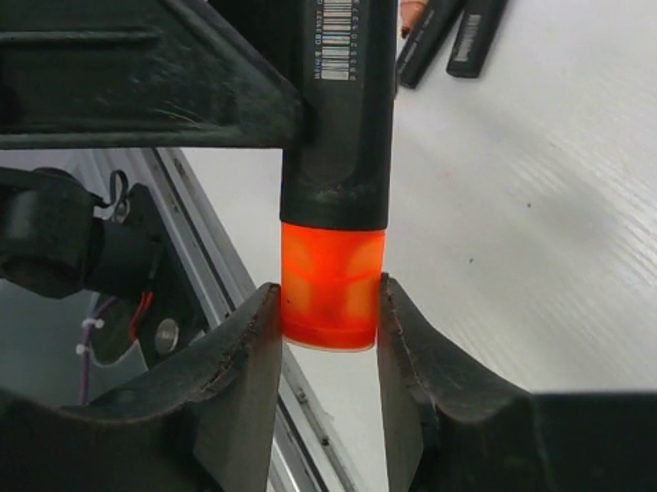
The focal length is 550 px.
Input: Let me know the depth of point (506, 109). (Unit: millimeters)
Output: 320
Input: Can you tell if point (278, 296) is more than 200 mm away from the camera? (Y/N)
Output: N.
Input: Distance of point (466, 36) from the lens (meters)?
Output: 0.337
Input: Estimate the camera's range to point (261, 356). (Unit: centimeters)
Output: 10.5
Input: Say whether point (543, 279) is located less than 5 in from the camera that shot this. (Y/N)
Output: N.
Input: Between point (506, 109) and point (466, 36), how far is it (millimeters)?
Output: 57
